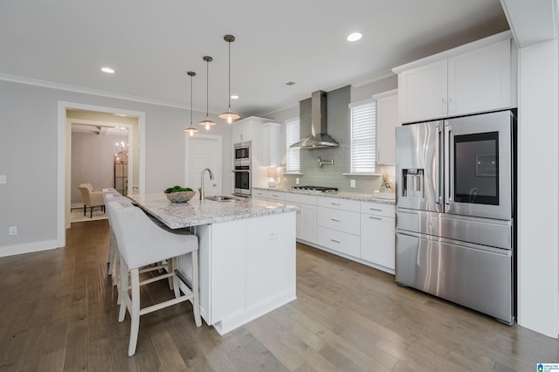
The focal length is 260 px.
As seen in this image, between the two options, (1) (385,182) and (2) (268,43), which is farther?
(1) (385,182)

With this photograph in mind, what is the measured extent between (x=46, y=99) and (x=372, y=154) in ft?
16.9

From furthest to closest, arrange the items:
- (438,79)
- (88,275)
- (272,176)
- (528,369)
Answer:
(272,176) > (88,275) > (438,79) > (528,369)

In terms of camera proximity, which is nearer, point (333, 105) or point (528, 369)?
point (528, 369)

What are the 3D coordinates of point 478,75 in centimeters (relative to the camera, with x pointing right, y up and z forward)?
(177, 98, 227)

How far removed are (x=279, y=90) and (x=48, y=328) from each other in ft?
13.4

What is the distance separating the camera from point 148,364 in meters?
1.64

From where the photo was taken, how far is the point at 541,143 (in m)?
1.93

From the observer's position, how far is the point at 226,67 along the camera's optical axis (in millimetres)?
3426

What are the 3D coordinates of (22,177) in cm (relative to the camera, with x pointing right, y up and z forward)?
(-395, 13, 392)

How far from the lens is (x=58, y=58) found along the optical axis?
10.4 ft

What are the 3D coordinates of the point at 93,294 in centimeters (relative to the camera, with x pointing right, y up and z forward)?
(-187, -110, 257)

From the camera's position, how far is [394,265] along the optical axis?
118 inches

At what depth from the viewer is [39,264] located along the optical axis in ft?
11.3

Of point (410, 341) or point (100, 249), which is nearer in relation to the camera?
point (410, 341)

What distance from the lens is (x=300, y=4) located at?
7.11 feet

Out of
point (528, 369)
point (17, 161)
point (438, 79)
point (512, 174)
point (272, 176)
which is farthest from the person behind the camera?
point (272, 176)

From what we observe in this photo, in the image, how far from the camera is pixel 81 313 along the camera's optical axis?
2221 millimetres

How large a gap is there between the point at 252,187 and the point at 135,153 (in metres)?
3.16

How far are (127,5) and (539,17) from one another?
303 cm

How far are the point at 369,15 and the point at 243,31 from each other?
1210 mm

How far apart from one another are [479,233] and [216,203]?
2.49 m

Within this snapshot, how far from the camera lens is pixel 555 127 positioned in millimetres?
1880
